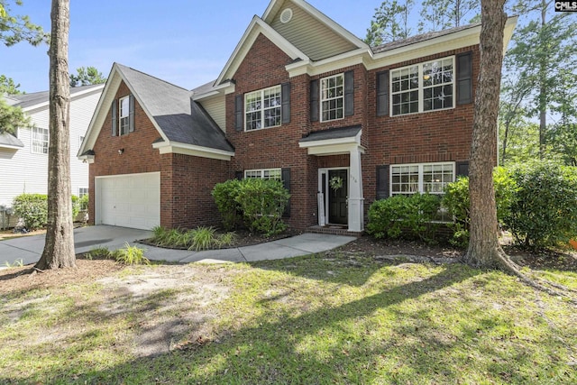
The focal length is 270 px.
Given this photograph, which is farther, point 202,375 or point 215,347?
point 215,347

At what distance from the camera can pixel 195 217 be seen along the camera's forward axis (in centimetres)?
1055

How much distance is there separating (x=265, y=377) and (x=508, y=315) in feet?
10.8

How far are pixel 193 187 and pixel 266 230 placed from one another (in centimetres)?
349

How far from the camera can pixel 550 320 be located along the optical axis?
3436mm

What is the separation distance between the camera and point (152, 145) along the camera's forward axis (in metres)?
10.0

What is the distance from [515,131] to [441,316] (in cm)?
2483

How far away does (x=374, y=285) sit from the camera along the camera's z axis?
468cm

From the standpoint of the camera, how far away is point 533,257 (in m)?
6.23

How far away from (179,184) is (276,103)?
16.0 ft

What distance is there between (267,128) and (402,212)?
6097 mm

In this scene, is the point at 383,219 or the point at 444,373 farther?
the point at 383,219

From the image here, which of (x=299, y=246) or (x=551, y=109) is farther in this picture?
(x=551, y=109)

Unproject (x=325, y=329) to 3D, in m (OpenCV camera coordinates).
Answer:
(0.44, 1.61, 3.21)

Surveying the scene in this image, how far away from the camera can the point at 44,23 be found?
31.7 ft

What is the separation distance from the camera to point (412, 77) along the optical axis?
29.7 ft

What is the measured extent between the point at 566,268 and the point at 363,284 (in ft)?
14.5

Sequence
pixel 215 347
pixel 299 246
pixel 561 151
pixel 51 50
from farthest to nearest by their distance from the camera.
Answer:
pixel 561 151 → pixel 299 246 → pixel 51 50 → pixel 215 347

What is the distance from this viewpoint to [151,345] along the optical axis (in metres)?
2.93

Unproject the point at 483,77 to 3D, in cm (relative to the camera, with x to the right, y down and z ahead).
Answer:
(389, -228, 545)

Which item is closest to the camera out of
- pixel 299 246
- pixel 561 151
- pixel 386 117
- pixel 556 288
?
pixel 556 288

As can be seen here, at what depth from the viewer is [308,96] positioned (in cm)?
1024

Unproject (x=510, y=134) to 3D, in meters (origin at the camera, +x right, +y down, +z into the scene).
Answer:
(17.60, -4.57, 21.66)
